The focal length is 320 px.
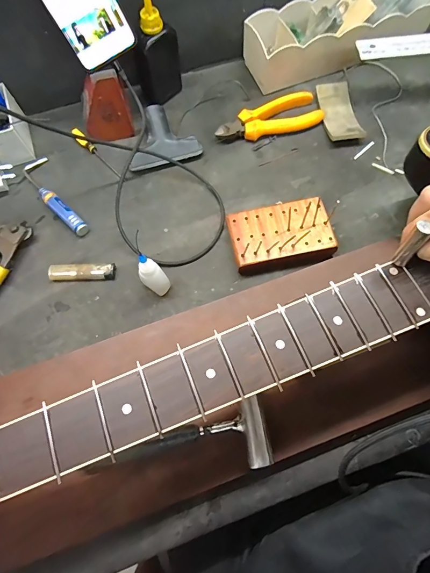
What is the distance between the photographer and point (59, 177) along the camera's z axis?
44.8cm

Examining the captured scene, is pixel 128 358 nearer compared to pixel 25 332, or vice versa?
pixel 128 358

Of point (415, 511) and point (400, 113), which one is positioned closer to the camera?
point (415, 511)

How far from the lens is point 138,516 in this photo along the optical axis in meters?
0.305

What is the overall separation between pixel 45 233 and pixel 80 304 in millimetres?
117

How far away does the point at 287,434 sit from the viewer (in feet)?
1.023

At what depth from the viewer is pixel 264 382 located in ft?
0.733

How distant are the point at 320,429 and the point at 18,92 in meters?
0.605

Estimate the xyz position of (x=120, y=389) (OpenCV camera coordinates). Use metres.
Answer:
(-0.065, 0.071, 0.220)

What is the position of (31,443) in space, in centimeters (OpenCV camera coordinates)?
(-11.9, 10.2, 20.6)

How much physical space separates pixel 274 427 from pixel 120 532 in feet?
0.589

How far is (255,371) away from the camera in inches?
8.90

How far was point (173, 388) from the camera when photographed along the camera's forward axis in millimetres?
221

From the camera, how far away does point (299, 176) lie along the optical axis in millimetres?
442

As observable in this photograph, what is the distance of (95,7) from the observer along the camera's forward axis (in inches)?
14.12

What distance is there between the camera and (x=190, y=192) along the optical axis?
1.431 ft

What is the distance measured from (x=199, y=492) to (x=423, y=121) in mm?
569

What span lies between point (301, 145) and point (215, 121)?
0.133 m

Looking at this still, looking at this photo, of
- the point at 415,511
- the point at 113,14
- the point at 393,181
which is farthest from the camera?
the point at 393,181

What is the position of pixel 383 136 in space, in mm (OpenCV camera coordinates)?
(240, -214, 455)

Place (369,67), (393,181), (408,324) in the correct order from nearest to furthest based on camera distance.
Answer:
(408,324), (393,181), (369,67)

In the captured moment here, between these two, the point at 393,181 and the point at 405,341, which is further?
the point at 393,181

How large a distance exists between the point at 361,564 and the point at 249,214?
1.154 feet
